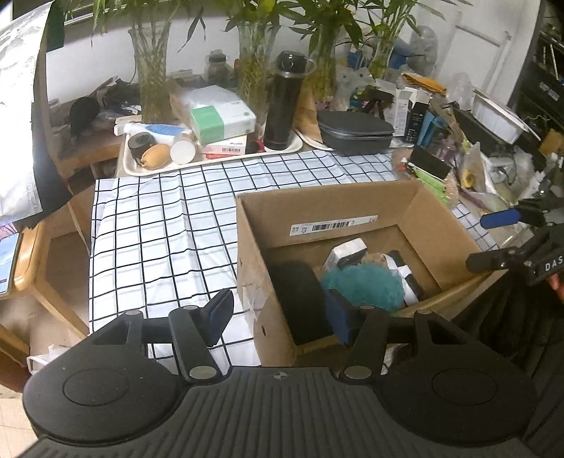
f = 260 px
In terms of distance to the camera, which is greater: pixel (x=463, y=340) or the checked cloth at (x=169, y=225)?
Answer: The checked cloth at (x=169, y=225), by depth.
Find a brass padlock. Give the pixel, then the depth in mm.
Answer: I can't find the brass padlock in this picture.
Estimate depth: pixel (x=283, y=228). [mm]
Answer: Around 294 mm.
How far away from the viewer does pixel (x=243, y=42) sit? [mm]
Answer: Close to 505 mm.
